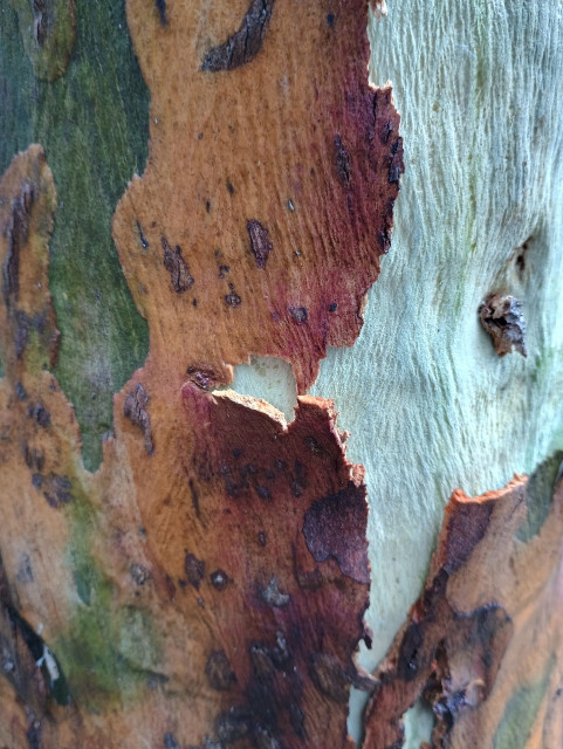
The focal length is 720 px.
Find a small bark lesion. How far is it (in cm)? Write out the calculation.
Pixel: (505, 323)
Edge pixels: (493, 294), (523, 356)
Size in the image = √((523 - 493)² + (356 - 294)²) = 69 px
Physical size ≈ 2.6 cm
Distance = focal length × physical size / size in the image = 720 × 2.6 / 69 = 27.1 cm
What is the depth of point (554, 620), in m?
0.31
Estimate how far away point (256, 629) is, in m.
0.27
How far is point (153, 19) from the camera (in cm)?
23.2
